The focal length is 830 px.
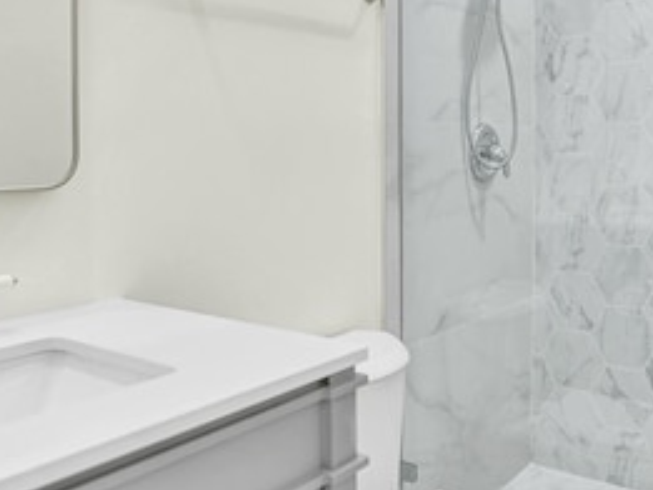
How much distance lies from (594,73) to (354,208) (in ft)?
2.24

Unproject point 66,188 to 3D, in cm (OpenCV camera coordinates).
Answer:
(-41, -9, 132)

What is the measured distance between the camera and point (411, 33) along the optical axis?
2087 mm

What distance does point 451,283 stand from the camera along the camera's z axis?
219 cm

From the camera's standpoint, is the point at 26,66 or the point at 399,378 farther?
the point at 399,378

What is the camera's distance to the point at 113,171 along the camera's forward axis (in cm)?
140

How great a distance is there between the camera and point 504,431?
2.24 meters

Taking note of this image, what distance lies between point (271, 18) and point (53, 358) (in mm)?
846

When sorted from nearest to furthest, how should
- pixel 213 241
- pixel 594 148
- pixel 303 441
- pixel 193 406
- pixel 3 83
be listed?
1. pixel 193 406
2. pixel 303 441
3. pixel 3 83
4. pixel 213 241
5. pixel 594 148

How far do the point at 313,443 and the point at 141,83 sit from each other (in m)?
0.71

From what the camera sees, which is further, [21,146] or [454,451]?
[454,451]

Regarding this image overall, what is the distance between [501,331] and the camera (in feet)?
7.33

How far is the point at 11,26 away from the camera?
1.23 m

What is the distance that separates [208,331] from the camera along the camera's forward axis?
1.16 meters

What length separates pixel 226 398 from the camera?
892 millimetres

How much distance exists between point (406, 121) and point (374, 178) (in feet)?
0.63

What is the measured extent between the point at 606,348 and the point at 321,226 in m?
0.81

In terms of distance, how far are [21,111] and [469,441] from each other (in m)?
1.45

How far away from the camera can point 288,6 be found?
1.73 meters

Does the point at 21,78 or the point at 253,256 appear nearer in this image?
the point at 21,78

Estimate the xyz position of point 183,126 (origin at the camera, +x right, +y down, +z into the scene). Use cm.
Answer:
(-26, -22, 151)

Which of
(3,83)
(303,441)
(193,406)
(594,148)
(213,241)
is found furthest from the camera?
(594,148)

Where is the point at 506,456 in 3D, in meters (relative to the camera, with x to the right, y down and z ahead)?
(0.47, 0.54, 2.23)
